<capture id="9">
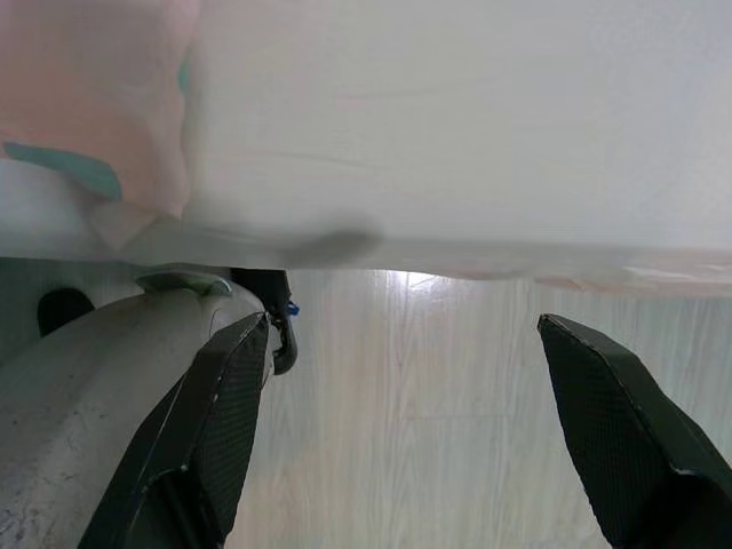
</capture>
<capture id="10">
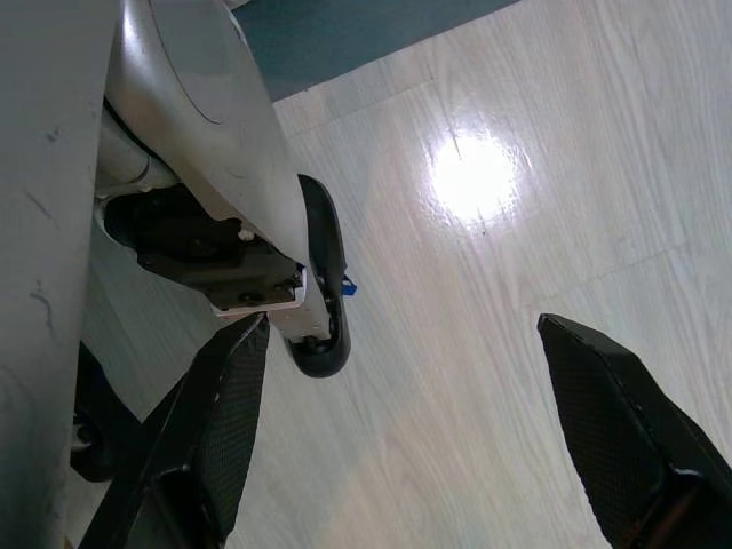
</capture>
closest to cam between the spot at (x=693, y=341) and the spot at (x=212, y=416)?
The spot at (x=212, y=416).
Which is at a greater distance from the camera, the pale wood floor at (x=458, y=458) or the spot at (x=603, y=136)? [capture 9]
The pale wood floor at (x=458, y=458).
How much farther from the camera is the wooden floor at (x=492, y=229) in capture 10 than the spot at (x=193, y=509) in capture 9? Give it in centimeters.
40.8 centimetres.
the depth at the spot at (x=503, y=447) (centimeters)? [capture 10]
50.6 centimetres.
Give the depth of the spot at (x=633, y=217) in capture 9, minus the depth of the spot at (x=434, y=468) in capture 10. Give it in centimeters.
-31.3 centimetres.
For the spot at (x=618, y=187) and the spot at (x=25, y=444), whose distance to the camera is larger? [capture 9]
The spot at (x=618, y=187).
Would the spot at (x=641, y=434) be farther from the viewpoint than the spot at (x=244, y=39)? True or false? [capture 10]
False.
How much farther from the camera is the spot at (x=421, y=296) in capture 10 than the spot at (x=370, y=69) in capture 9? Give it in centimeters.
31.4 centimetres.
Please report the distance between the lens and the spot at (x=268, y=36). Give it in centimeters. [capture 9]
16.6 centimetres.
